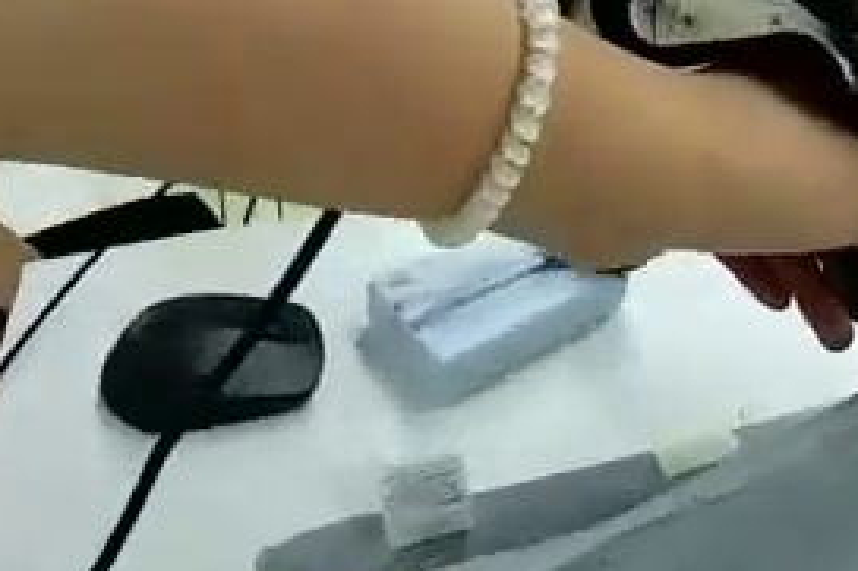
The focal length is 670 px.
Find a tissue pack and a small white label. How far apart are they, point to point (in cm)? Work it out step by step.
Tissue pack: at (487, 313), depth ≈ 27.8 cm
Small white label: at (427, 496), depth ≈ 21.5 cm
Gap in the image plane ≈ 6.7 cm
Depth gap = 27.8 - 21.5 = 6.3 cm
Total distance = sqrt(gap in the image plane^2 + depth gap^2) = sqrt(6.7^2 + 6.3^2) = 9.2 cm
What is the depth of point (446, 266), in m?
0.298
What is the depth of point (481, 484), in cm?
25.1
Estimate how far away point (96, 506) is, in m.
0.247
